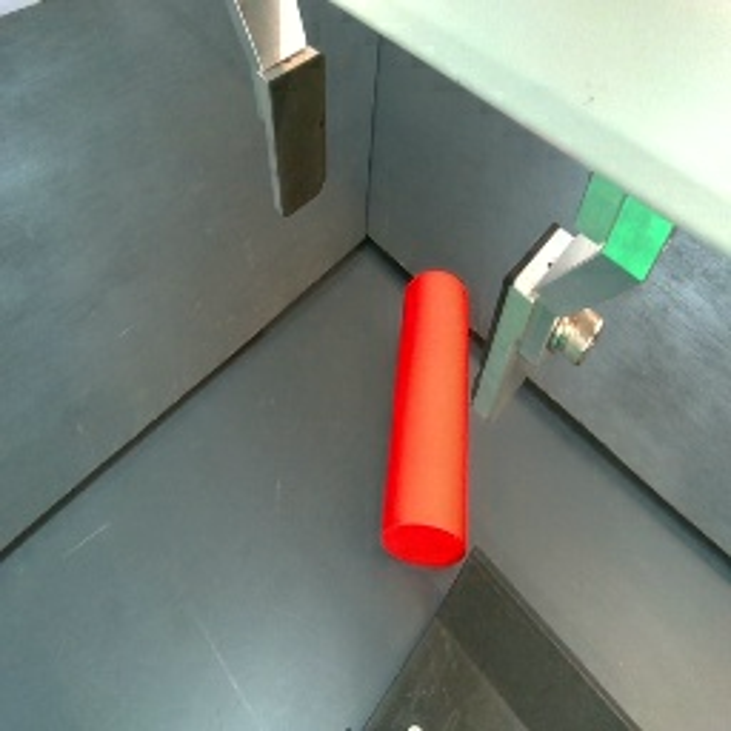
The surface at x=461, y=269 has a depth from the camera of 365 millimeters.
The estimated depth of the surface at x=521, y=578 from the camera is 279 millimeters.
In the comparison between the surface at x=492, y=67 and the surface at x=209, y=221, the closer to the camera is the surface at x=492, y=67.
As the crow flies, the surface at x=255, y=469 to the surface at x=521, y=578 is 183 millimeters.
The distance between the camera and the surface at x=435, y=381 comes out to 288 millimeters.
From the viewpoint of this photo, the surface at x=255, y=469 is 312 millimeters away.
